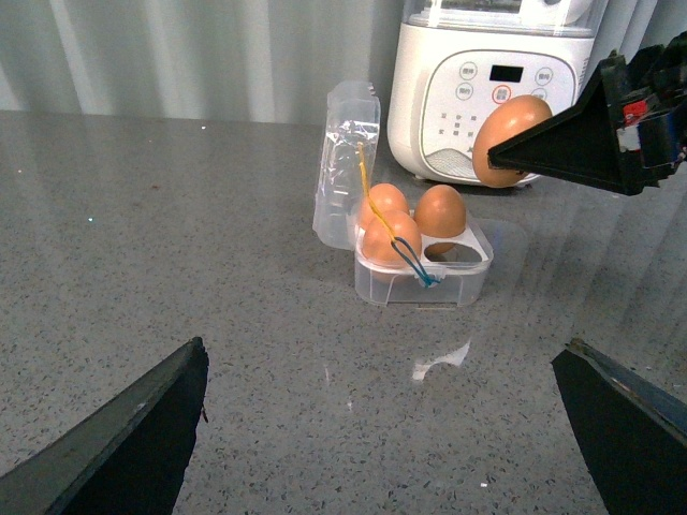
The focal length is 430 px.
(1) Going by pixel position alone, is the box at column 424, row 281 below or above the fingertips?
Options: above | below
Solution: above
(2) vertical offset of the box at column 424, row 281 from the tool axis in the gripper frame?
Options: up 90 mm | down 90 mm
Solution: down 90 mm
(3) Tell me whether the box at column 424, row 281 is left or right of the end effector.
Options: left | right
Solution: right
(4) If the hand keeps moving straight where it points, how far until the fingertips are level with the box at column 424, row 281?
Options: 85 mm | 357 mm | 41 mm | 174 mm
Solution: 174 mm
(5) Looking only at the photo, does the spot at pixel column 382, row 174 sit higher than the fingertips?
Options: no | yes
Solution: yes
